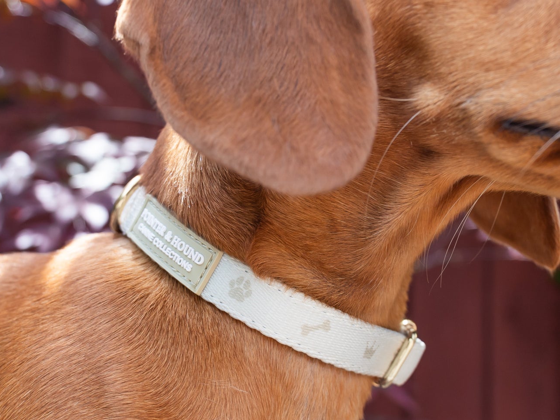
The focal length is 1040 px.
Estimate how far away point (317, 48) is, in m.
0.304
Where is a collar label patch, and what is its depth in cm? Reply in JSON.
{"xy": [171, 244], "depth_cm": 34.7}
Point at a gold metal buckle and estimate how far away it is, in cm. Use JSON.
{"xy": [400, 354], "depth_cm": 36.6}
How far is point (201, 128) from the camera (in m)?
0.297
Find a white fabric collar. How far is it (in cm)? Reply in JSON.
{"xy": [266, 298], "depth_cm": 34.3}
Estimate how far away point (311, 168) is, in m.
0.298
